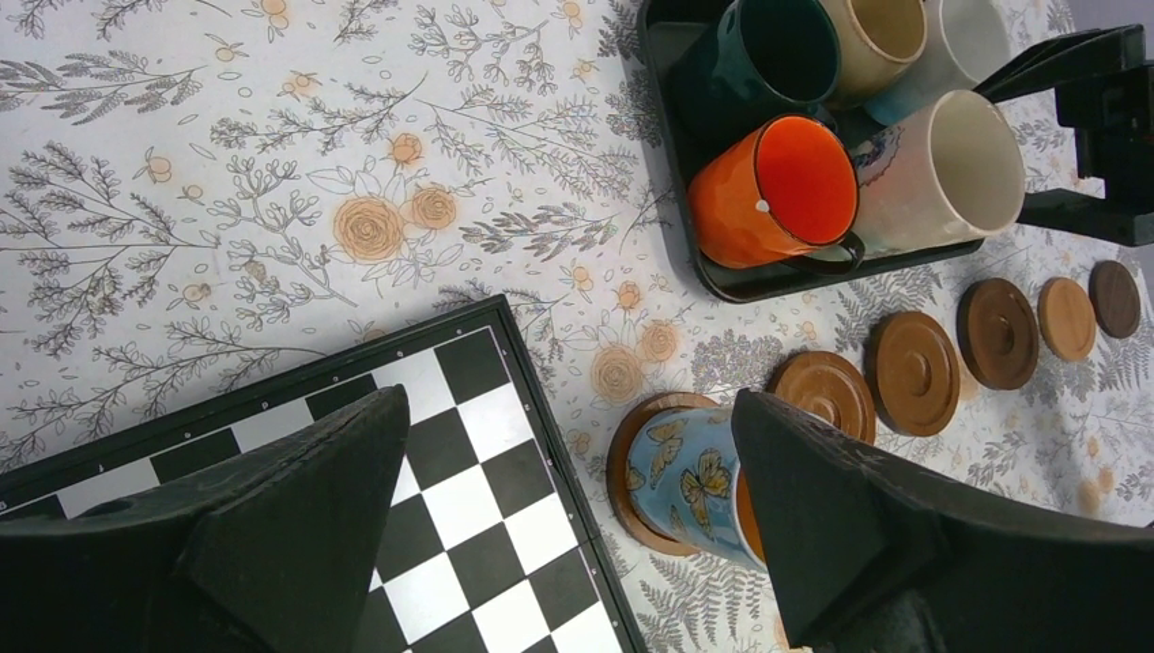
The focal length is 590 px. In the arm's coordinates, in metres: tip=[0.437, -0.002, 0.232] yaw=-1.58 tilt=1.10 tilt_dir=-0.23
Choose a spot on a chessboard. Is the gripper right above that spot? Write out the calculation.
Chessboard: pixel (494, 578)
Where the gripper would land: (437, 423)
Gap right in the picture ≈ 0.037 m
Gap up in the picture ≈ -0.086 m
Picture right, in the arm's axes = (cos(yaw), sin(yaw)) = (cos(-1.58), sin(-1.58)) = (-0.009, -1.000)
Picture up, in the arm's axes = (-sin(yaw), cos(yaw)) = (1.000, -0.009)
Move = gap right × picture right + gap up × picture up = 0.037 × (-0.009, -1.000) + (-0.086) × (1.000, -0.009) = (-0.086, -0.036) m
Goal = tip + move = (0.437, -0.002) + (-0.086, -0.036) = (0.351, -0.038) m
Length of the move = √((-0.086)² + (-0.036)²) = 0.093 m
Lined up (within 0.02 m)? 0.093 ≥ 0.02, so no
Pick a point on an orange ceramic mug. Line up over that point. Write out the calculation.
Orange ceramic mug: pixel (795, 155)
Where the gripper would land: (437, 423)
Gap right in the picture ≈ 0.229 m
Gap up in the picture ≈ 0.185 m
Picture right, in the arm's axes = (cos(yaw), sin(yaw)) = (cos(-1.58), sin(-1.58)) = (-0.009, -1.000)
Picture up, in the arm's axes = (-sin(yaw), cos(yaw)) = (1.000, -0.009)
Move = gap right × picture right + gap up × picture up = 0.229 × (-0.009, -1.000) + 0.185 × (1.000, -0.009) = (0.183, -0.231) m
Goal = tip + move = (0.437, -0.002) + (0.183, -0.231) = (0.620, -0.233) m
Length of the move = √(0.183² + (-0.231)²) = 0.295 m
Lined up before the move (within 0.02 m)? 0.295 ≥ 0.02, so no
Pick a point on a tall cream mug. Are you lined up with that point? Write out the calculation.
Tall cream mug: pixel (964, 187)
Where the gripper would land: (437, 423)
Gap right in the picture ≈ 0.327 m
Gap up in the picture ≈ 0.159 m
Picture right, in the arm's axes = (cos(yaw), sin(yaw)) = (cos(-1.58), sin(-1.58)) = (-0.009, -1.000)
Picture up, in the arm's axes = (-sin(yaw), cos(yaw)) = (1.000, -0.009)
Move = gap right × picture right + gap up × picture up = 0.327 × (-0.009, -1.000) + 0.159 × (1.000, -0.009) = (0.156, -0.328) m
Goal = tip + move = (0.437, -0.002) + (0.156, -0.328) = (0.593, -0.330) m
Length of the move = √(0.156² + (-0.328)²) = 0.363 m
Lined up (within 0.02 m)? 0.363 ≥ 0.02, so no
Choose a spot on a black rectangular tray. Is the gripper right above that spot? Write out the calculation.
Black rectangular tray: pixel (735, 289)
Where the gripper would land: (437, 423)
Gap right in the picture ≈ 0.219 m
Gap up in the picture ≈ 0.103 m
Picture right, in the arm's axes = (cos(yaw), sin(yaw)) = (cos(-1.58), sin(-1.58)) = (-0.009, -1.000)
Picture up, in the arm's axes = (-sin(yaw), cos(yaw)) = (1.000, -0.009)
Move = gap right × picture right + gap up × picture up = 0.219 × (-0.009, -1.000) + 0.103 × (1.000, -0.009) = (0.101, -0.220) m
Goal = tip + move = (0.437, -0.002) + (0.101, -0.220) = (0.538, -0.222) m
Length of the move = √(0.101² + (-0.220)²) = 0.242 m
Lined up (within 0.02 m)? 0.242 ≥ 0.02, so no
